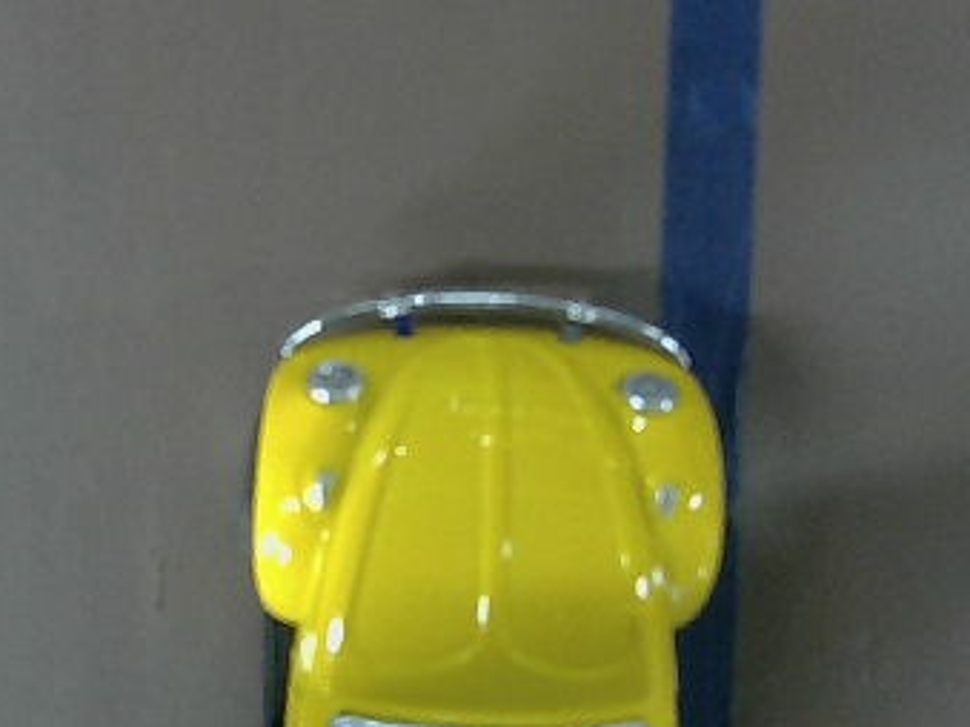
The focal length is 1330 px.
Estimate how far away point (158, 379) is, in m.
0.157
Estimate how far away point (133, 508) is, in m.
0.159
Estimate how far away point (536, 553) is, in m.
0.126
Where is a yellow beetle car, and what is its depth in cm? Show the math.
Position in the image: (487, 513)
Edge pixels: (290, 661), (673, 661)
Apparent span = 673 − 290 = 383 px
Physical span ≈ 3.7 cm
Depth = focal length × physical span ÷ apparent span = 1330 × 3.7 ÷ 383 = 12.8 cm
